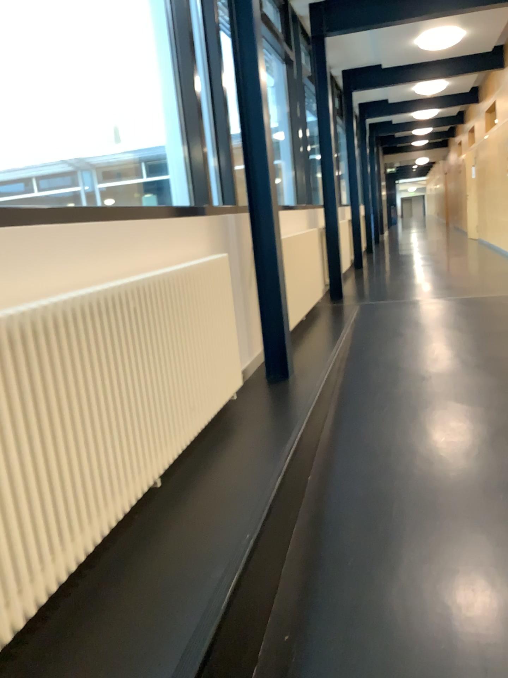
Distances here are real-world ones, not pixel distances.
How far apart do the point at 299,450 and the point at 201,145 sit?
1918 mm

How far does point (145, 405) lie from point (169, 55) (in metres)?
2.03

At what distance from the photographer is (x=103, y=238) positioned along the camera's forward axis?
2.04m

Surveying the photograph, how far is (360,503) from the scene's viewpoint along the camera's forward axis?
2566 mm

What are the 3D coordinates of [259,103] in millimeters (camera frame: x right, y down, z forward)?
(38, -1339, 3330)

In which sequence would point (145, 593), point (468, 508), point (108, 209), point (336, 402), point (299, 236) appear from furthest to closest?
point (299, 236), point (336, 402), point (468, 508), point (108, 209), point (145, 593)

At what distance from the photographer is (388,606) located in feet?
6.41

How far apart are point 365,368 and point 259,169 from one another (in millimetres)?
1637

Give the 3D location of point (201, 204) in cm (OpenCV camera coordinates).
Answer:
(-31, -77, 342)

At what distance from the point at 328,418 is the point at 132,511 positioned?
1.51 meters

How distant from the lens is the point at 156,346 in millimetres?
2180

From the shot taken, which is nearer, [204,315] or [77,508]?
[77,508]

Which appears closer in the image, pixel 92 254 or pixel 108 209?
pixel 92 254

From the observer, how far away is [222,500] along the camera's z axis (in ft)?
6.86

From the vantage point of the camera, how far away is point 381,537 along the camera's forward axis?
91.0 inches

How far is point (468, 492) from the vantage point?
2.54m

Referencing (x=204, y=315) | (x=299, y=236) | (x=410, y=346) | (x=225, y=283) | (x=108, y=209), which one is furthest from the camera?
(x=299, y=236)

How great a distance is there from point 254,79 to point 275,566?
263cm

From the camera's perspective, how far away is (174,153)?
3.19 m

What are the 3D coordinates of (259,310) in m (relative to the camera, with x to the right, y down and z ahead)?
(0.04, -0.14, 3.59)

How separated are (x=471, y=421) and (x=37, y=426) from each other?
251 cm

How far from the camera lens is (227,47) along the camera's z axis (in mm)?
3545

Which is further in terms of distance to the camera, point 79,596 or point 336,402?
point 336,402
